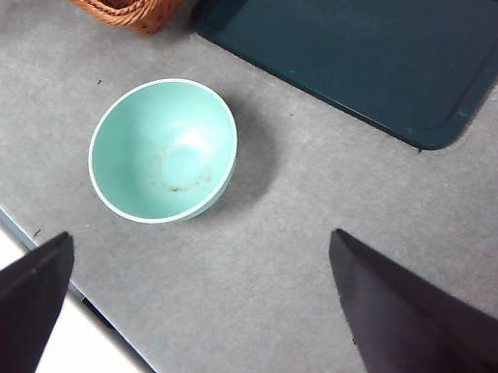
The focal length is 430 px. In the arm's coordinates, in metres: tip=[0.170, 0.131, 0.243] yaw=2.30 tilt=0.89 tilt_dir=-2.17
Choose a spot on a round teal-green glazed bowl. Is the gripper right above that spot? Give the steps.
Round teal-green glazed bowl: pixel (162, 150)
Spot straight below the gripper: (287, 323)
Gap right in the image ≈ -0.098 m
Gap up in the image ≈ 0.144 m
Image right, in the arm's axes = (cos(yaw), sin(yaw)) = (cos(2.30), sin(2.30)) = (-0.666, 0.746)
Image up, in the arm's axes = (-sin(yaw), cos(yaw)) = (-0.746, -0.666)
Move = gap right · image right + gap up · image up = -0.098 · (-0.666, 0.746) + 0.144 · (-0.746, -0.666) = (-0.042, -0.169) m
Target = tip + move = (0.170, 0.131) + (-0.042, -0.169) = (0.128, -0.038) m
Length of the move = √((-0.042)² + (-0.169)²) = 0.174 m
Lined up (within 0.02 m)? 0.174 ≥ 0.02, so no
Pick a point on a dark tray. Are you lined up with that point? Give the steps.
Dark tray: pixel (390, 36)
Spot straight below the gripper: (287, 323)
Gap right in the image ≈ 0.109 m
Gap up in the image ≈ 0.229 m
Image right, in the arm's axes = (cos(yaw), sin(yaw)) = (cos(2.30), sin(2.30)) = (-0.666, 0.746)
Image up, in the arm's axes = (-sin(yaw), cos(yaw)) = (-0.746, -0.666)
Move = gap right · image right + gap up · image up = 0.109 · (-0.666, 0.746) + 0.229 · (-0.746, -0.666) = (-0.243, -0.071) m
Target = tip + move = (0.170, 0.131) + (-0.243, -0.071) = (-0.073, 0.060) m
Length of the move = √((-0.243)² + (-0.071)²) = 0.253 m
Lined up (within 0.02 m)? 0.253 ≥ 0.02, so no
